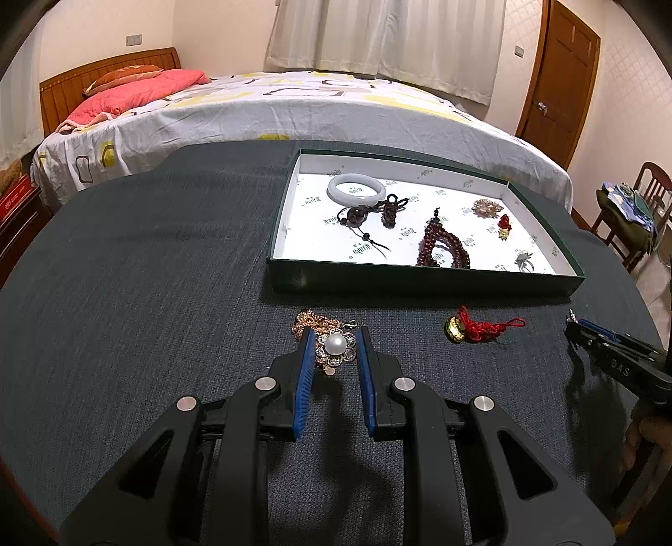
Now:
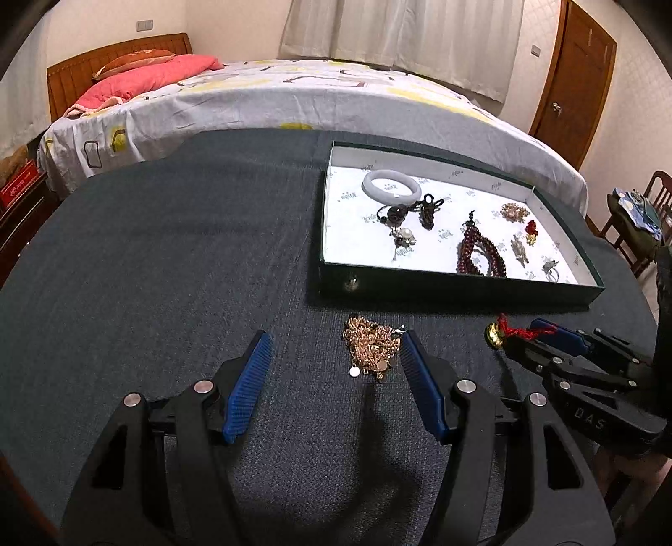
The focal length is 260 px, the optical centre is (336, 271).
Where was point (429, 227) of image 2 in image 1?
[391, 226]
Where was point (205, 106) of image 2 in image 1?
[188, 121]
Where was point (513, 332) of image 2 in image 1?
[475, 325]
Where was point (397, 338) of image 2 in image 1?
[347, 332]
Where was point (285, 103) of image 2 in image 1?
[263, 114]
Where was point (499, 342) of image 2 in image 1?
[459, 336]
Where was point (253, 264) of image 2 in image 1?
[216, 265]
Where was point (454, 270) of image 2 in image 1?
[412, 264]
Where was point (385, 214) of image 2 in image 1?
[345, 216]
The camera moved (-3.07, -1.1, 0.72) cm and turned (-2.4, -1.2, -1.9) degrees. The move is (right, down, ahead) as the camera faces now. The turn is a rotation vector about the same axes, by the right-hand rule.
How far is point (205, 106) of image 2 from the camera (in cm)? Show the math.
Match in image 1: (188, 121)
Lens distortion: too large to triangulate
Depth ≈ 46.2 cm
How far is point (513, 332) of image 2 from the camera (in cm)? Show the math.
Match in image 1: (475, 325)
Lens distortion: too large to triangulate
Depth ≈ 16.3 cm
